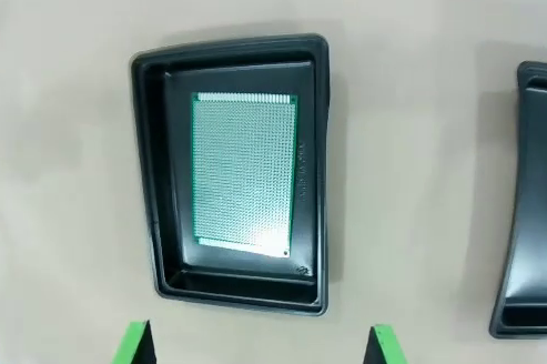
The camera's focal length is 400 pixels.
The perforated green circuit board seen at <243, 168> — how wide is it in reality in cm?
Somewhere near 7.8 centimeters.
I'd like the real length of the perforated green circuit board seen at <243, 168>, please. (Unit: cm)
That's around 12.0 centimeters.
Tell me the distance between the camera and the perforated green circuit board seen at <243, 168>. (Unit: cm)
That's 29.2 centimeters.
